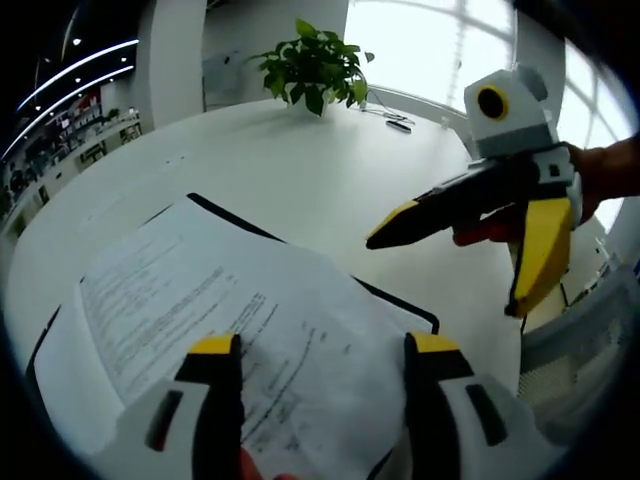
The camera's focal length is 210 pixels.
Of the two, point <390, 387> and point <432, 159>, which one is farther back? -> point <432, 159>
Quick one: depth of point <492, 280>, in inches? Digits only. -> 7.1
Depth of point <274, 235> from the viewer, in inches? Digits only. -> 7.9
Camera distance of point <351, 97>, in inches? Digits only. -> 24.7
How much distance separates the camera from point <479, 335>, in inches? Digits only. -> 5.2
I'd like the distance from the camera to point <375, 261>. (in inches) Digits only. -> 7.4
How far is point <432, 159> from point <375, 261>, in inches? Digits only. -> 16.4
